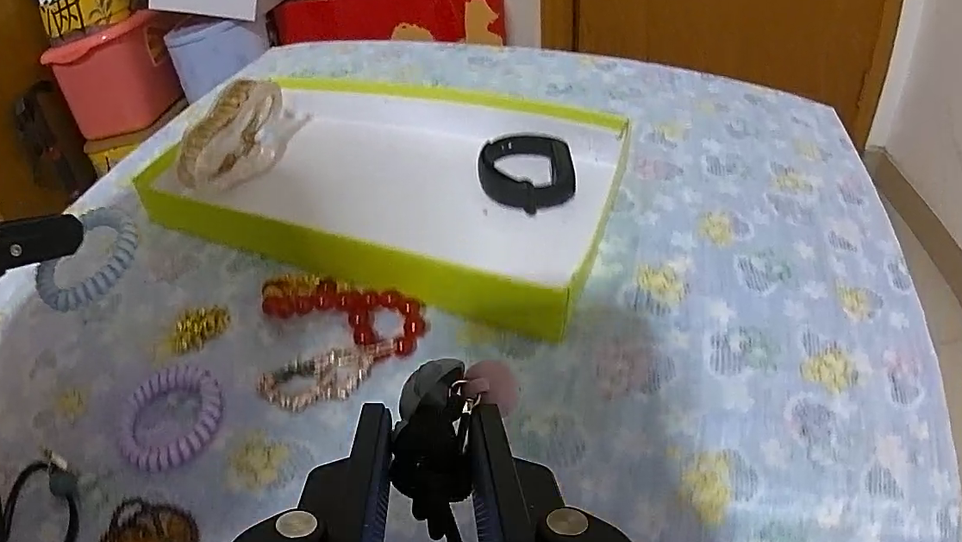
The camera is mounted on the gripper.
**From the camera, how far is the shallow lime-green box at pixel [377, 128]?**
37.2cm

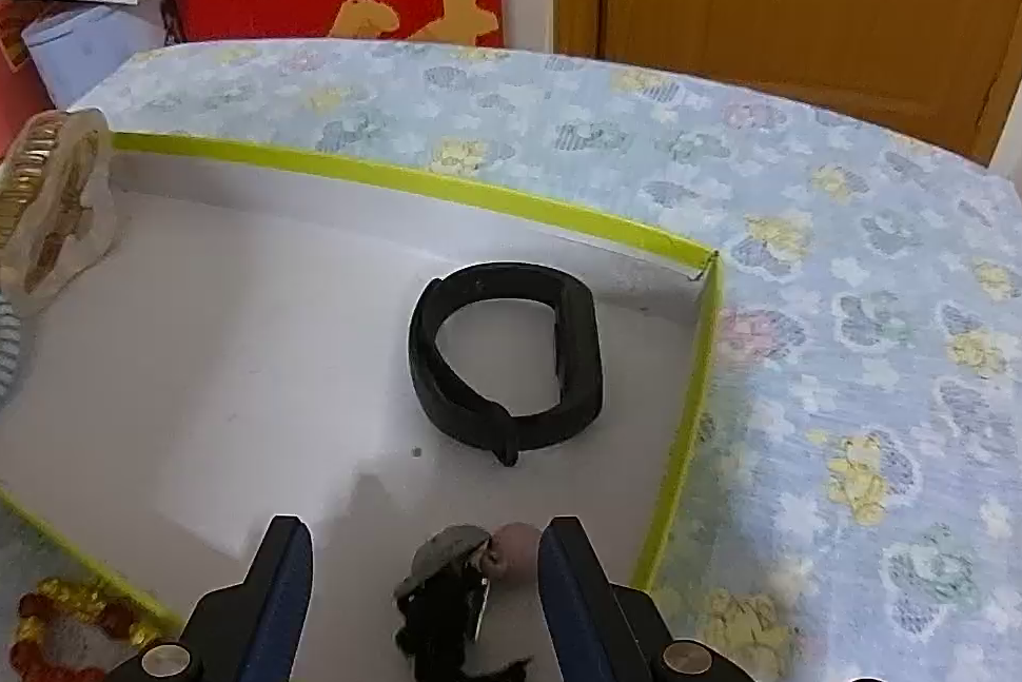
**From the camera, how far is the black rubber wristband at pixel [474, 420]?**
17.0cm

